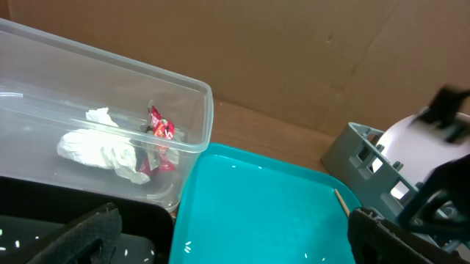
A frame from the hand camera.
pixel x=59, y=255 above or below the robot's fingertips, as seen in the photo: Below.
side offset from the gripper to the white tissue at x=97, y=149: Left 16 cm.
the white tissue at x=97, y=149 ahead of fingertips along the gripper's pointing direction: 17 cm.
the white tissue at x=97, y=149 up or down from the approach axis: Down.
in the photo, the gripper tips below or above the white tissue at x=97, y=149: Below.
